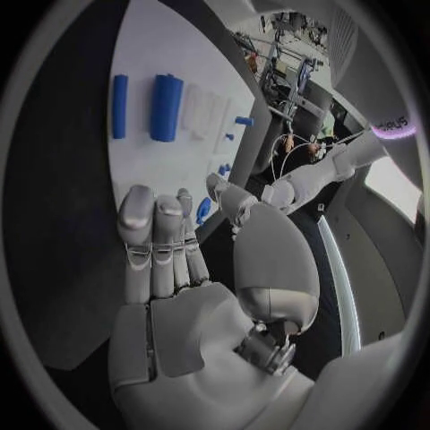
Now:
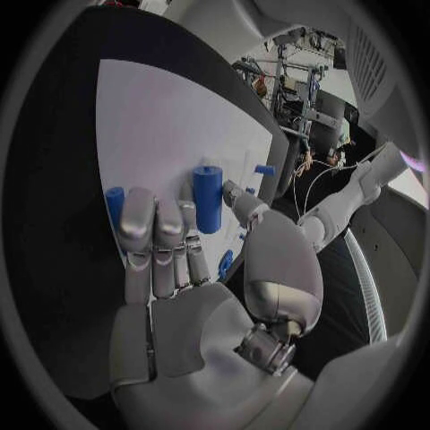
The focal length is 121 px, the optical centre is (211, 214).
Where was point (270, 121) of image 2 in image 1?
[255, 86]
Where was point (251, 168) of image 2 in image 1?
[232, 118]
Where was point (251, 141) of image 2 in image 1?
[234, 93]
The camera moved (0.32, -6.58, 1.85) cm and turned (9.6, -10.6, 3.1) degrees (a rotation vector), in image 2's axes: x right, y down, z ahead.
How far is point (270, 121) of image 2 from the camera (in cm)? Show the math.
In image 1: (255, 86)
Lens distortion: too large to triangulate
Depth by eye ≈ 25.5 cm
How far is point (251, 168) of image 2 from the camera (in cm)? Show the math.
In image 1: (232, 118)
Lens distortion: too large to triangulate
Depth by eye ≈ 24.8 cm
